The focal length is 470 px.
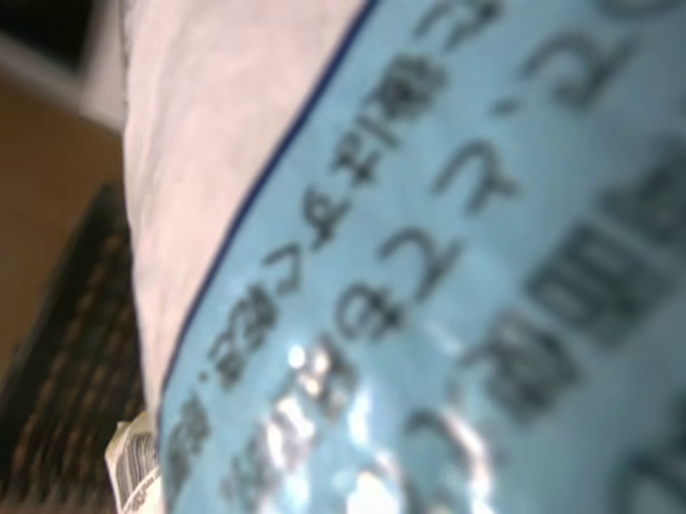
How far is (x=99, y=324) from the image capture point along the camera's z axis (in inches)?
20.50

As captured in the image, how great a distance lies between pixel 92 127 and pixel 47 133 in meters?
0.08

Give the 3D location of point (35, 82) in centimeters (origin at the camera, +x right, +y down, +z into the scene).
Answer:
(-53.6, -30.5, 75.6)

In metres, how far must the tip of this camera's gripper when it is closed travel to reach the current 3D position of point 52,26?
0.93

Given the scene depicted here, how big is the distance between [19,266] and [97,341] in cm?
41.6

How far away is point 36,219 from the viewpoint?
799 mm

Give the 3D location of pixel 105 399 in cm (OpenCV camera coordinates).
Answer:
(-28.3, 16.9, 52.7)

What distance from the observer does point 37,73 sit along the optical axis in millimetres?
753

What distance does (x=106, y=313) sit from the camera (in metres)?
0.53

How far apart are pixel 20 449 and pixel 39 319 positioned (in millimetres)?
143

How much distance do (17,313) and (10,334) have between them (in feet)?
0.13

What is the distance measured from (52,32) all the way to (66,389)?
0.62 meters

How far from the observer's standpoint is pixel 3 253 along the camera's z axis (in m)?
0.78

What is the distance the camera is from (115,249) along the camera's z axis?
1.697 feet

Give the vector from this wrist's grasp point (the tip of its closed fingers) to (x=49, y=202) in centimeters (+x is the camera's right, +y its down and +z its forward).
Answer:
(-53.3, -13.6, 71.2)

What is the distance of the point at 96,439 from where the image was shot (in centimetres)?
52.3

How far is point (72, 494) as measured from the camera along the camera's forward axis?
513 millimetres

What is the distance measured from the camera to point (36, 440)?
0.48 metres

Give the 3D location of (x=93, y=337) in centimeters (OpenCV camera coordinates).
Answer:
(-29.2, 9.5, 51.8)

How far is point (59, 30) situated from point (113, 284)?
0.53m
